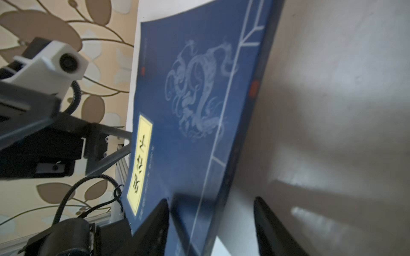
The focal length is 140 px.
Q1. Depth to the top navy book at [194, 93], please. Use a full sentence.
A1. The camera is separated from the top navy book at [194, 93] by 9 cm.

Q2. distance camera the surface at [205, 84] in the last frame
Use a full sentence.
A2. The camera sees the surface at [205, 84] in the last frame at a depth of 8 cm.

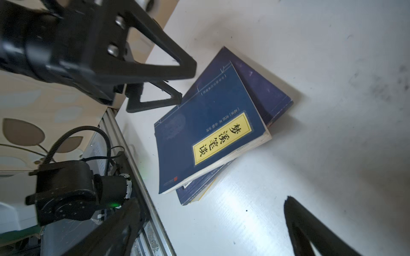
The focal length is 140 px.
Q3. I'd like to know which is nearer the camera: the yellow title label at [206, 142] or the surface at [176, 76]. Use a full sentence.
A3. In the depth comparison of the yellow title label at [206, 142] and the surface at [176, 76], the closer one is the surface at [176, 76].

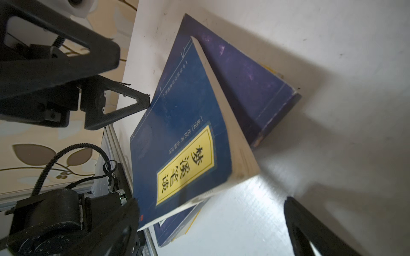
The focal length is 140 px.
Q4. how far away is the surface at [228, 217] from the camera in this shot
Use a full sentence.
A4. In camera coordinates, the surface at [228, 217] has a depth of 14 cm.

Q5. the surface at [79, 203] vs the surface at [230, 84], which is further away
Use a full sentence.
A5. Of the surface at [79, 203] and the surface at [230, 84], the more remote from the camera is the surface at [79, 203].

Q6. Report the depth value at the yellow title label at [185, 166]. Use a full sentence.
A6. Seen from the camera, the yellow title label at [185, 166] lies at a depth of 11 cm.

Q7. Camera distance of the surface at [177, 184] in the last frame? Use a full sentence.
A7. The surface at [177, 184] in the last frame is at a depth of 12 cm.

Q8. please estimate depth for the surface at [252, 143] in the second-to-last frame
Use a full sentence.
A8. Seen from the camera, the surface at [252, 143] in the second-to-last frame lies at a depth of 16 cm.

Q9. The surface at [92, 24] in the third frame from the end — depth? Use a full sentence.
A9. The surface at [92, 24] in the third frame from the end sits 40 cm from the camera.

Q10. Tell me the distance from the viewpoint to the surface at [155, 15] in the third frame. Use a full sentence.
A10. Relative to the camera, the surface at [155, 15] in the third frame sits at a depth of 27 cm.

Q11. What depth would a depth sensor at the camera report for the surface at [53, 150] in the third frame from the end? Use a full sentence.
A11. The distance between the lens and the surface at [53, 150] in the third frame from the end is 17 cm.

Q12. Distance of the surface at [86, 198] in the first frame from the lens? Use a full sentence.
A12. The z-distance from the camera to the surface at [86, 198] in the first frame is 55 cm.

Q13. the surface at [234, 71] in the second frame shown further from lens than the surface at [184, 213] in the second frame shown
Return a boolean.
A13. false

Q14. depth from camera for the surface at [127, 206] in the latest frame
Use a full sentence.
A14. In camera coordinates, the surface at [127, 206] in the latest frame has a depth of 8 cm.

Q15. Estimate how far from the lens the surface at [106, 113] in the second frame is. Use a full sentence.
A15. By my estimate, the surface at [106, 113] in the second frame is 53 cm from the camera.

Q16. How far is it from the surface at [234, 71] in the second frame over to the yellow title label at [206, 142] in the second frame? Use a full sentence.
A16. Measured in 3D, the distance from the surface at [234, 71] in the second frame to the yellow title label at [206, 142] in the second frame is 11 cm.

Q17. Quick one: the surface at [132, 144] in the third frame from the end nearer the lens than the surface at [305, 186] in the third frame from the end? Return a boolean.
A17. false

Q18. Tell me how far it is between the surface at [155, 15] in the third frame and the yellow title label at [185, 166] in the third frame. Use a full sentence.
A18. The vector from the surface at [155, 15] in the third frame to the yellow title label at [185, 166] in the third frame has a length of 29 cm.

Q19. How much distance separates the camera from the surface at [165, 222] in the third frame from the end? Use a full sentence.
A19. Measured from the camera, the surface at [165, 222] in the third frame from the end is 9 cm away.

